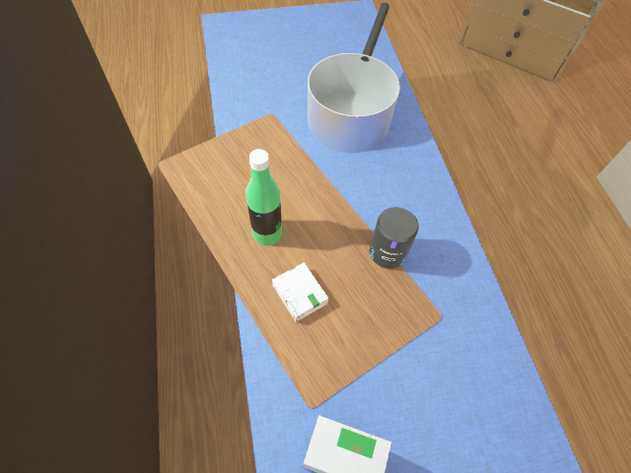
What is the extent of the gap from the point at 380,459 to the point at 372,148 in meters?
0.653

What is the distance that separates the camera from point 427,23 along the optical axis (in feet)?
7.975

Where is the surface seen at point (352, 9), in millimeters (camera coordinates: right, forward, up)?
(107, 1297, 658)

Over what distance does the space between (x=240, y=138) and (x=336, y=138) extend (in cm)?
22.3

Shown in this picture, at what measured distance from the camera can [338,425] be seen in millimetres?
650

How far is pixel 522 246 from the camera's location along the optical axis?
1.729 metres

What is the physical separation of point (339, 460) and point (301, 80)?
2.877ft

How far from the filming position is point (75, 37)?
1154 millimetres

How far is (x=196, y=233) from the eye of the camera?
171.0 centimetres

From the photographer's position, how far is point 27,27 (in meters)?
0.880

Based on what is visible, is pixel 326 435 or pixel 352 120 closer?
pixel 326 435

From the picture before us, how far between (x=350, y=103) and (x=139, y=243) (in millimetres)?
836

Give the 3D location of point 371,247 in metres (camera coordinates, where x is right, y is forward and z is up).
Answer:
(0.107, 0.861, -0.022)

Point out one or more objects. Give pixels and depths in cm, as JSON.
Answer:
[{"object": "bottle", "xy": [263, 201], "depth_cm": 76.1}, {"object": "pot", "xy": [352, 96], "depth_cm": 110.7}, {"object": "box", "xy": [345, 449], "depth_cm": 63.4}]

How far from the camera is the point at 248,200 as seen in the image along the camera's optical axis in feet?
2.528

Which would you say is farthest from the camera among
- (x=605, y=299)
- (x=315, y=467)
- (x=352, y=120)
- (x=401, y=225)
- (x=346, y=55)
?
(x=605, y=299)

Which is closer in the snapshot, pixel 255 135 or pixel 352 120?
pixel 352 120

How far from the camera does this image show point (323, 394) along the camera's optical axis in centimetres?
74.5
